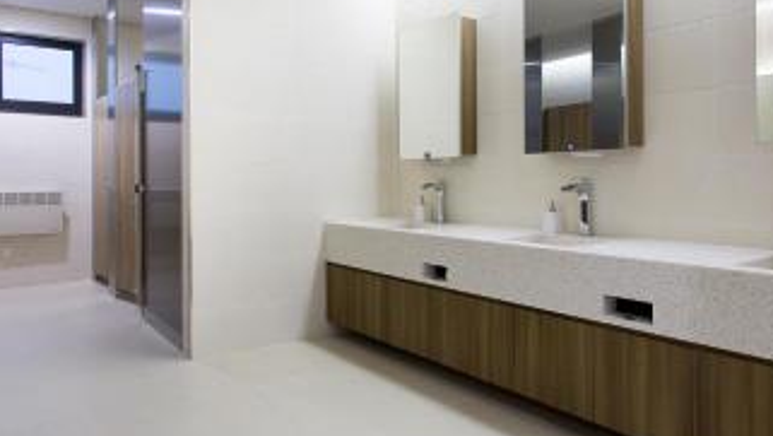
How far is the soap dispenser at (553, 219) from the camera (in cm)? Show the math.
Edges: (551, 198), (551, 235)
Actual size: about 19.7 cm
Size in the image = 235 - 198 = 37 px
Focal length: about 580 px
Depth = focal length * actual size / size in the image = 580 * 19.7 / 37 = 308.8 cm
